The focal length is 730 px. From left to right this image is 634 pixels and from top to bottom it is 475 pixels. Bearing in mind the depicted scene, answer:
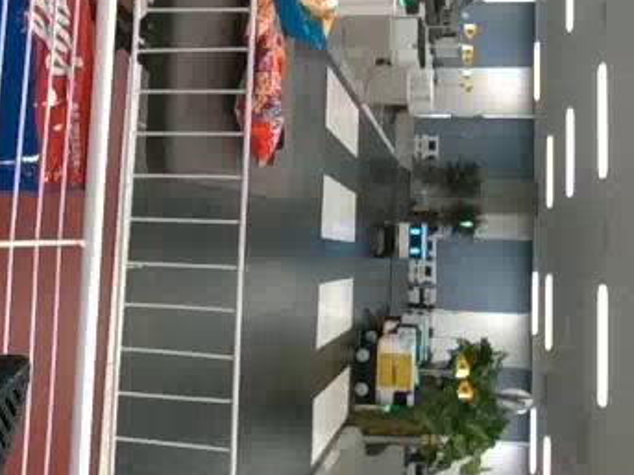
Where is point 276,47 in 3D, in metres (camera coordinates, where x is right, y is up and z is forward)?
(-0.075, 0.353, 1.321)

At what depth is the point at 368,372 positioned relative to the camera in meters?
7.14

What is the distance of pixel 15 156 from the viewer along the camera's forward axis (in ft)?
1.37

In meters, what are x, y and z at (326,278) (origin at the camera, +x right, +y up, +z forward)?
(0.072, -0.312, 5.827)

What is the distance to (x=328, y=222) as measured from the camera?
19.325ft

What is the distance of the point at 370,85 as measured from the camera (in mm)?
7155

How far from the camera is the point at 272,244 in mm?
4441

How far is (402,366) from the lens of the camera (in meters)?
7.06

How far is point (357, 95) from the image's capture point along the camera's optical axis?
688.6 centimetres

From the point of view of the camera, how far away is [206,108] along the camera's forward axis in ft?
3.65

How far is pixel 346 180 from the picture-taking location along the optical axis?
6.51 m

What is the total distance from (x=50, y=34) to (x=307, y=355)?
4957 millimetres

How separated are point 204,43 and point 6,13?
72.5 cm

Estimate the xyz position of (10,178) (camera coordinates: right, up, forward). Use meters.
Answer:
(-0.181, 0.035, 0.427)
